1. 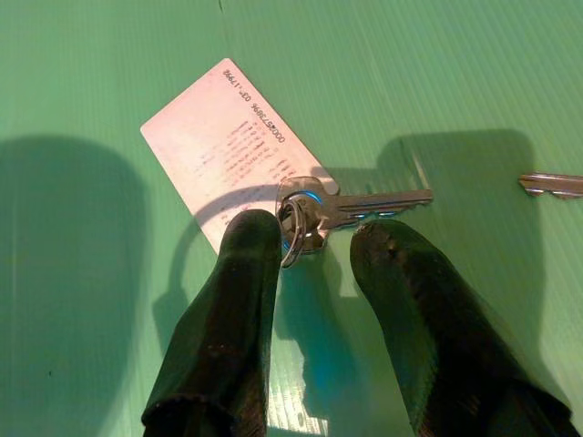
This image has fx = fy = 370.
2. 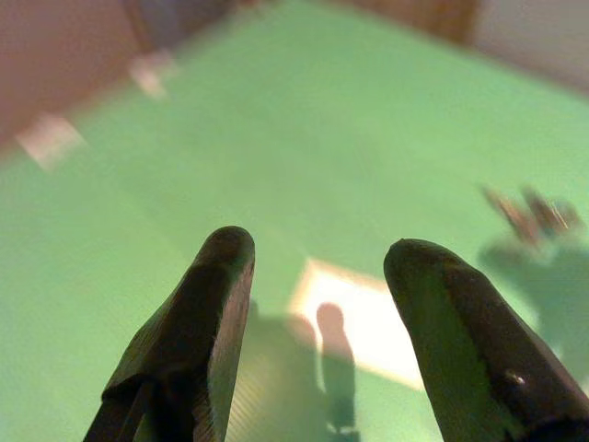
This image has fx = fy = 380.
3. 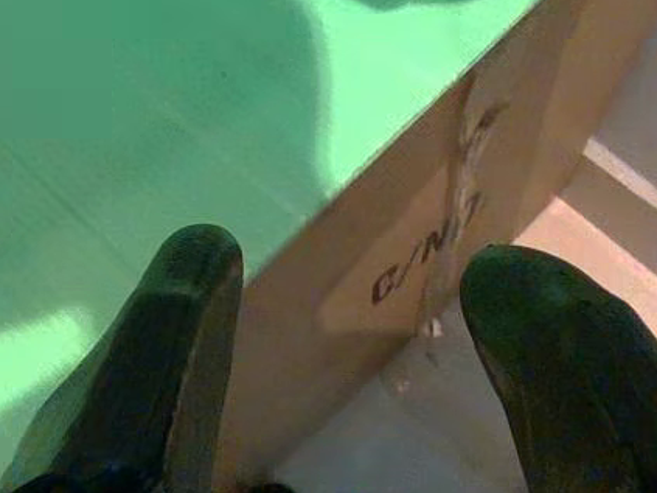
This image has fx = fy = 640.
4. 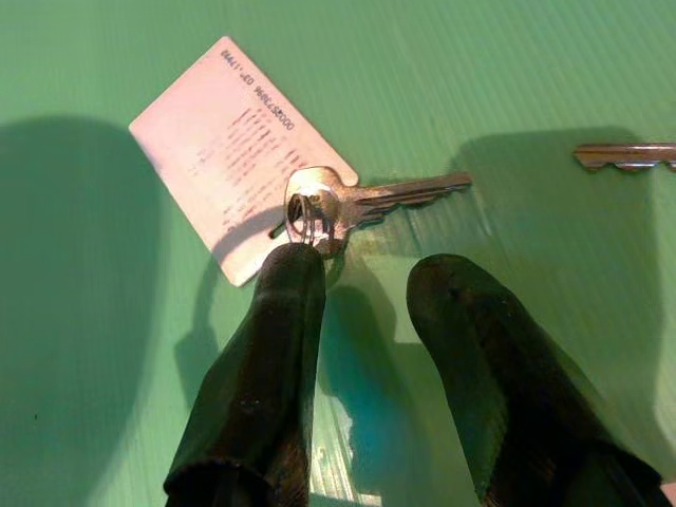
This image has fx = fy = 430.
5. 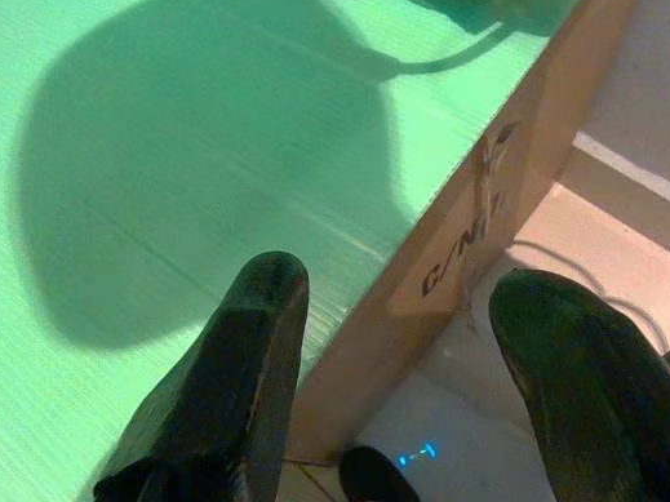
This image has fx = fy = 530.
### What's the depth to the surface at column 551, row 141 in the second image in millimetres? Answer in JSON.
{"result_mm": 318}

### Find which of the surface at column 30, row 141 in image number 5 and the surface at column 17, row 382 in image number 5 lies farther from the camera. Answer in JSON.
{"result": "surface at column 30, row 141 in image number 5"}

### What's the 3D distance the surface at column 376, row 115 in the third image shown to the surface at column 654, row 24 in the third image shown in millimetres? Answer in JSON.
{"result_mm": 426}

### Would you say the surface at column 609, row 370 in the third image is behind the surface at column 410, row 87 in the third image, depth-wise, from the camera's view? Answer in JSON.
{"result": false}

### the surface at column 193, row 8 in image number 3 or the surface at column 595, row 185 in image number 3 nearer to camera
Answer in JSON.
{"result": "surface at column 193, row 8 in image number 3"}

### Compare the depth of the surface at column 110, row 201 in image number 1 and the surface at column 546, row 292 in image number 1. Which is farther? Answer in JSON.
{"result": "surface at column 110, row 201 in image number 1"}

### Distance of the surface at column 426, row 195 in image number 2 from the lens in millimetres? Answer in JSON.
{"result_mm": 293}

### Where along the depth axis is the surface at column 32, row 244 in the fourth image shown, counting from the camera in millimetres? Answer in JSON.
{"result_mm": 155}

